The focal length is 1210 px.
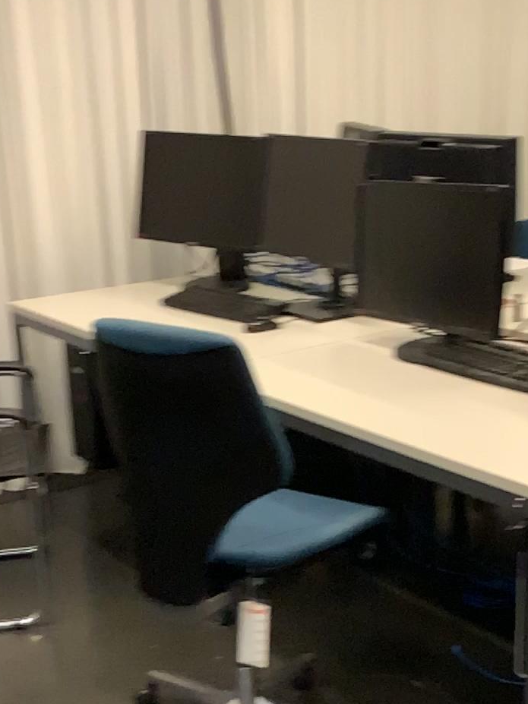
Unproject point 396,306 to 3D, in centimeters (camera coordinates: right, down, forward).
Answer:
(36, -12, 330)

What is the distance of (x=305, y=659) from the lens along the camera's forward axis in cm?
282

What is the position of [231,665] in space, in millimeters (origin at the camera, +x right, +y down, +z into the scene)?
(-84, 793, 3004)

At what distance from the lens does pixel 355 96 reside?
15.9 ft

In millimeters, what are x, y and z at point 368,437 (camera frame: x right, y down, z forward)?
(226, 186, 2622)

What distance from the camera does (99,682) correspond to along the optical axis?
301 cm

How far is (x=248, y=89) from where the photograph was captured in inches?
185

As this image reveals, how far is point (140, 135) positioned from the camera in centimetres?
444

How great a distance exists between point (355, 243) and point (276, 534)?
133 cm

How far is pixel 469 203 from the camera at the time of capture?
3018 millimetres

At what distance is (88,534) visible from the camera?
13.2ft

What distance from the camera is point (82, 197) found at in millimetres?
4457

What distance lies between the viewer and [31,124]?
4.27 meters
